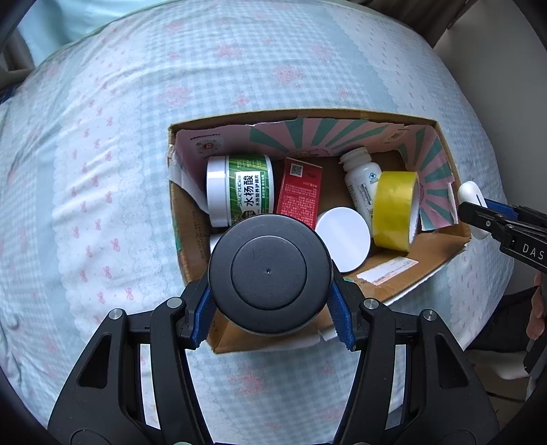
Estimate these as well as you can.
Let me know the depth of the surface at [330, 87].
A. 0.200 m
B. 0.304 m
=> B. 0.304 m
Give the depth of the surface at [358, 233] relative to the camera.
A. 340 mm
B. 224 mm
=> B. 224 mm
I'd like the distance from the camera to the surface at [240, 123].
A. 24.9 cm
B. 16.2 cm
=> B. 16.2 cm
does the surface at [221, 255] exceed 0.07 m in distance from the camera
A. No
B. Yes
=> B. Yes
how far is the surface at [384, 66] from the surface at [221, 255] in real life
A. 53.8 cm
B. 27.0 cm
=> A. 53.8 cm
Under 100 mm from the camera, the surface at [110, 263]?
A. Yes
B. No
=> B. No
